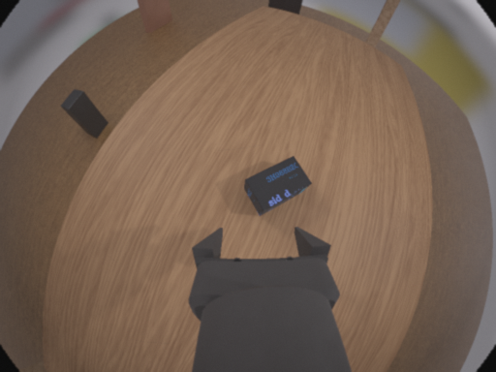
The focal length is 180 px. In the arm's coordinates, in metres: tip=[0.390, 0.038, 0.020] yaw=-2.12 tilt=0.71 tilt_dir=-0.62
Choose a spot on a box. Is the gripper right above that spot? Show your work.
Box: at (276, 185)
Spot straight below the gripper: (251, 235)
Offset right in the image ≈ 0.029 m
Offset up in the image ≈ 0.060 m
Image right, in the arm's axes = (cos(yaw), sin(yaw)) = (cos(-2.12), sin(-2.12)) = (-0.522, -0.853)
Image up, in the arm's axes = (-sin(yaw), cos(yaw)) = (0.853, -0.522)
Move = offset right × image right + offset up × image up = 0.029 × (-0.522, -0.853) + 0.060 × (0.853, -0.522) = (0.036, -0.056) m
Goal = tip + move = (0.390, 0.038) + (0.036, -0.056) = (0.426, -0.018) m
Distance to move = √(0.036² + (-0.056)²) = 0.067 m
Lined up (within 0.02 m)? 0.067 ≥ 0.02, so no
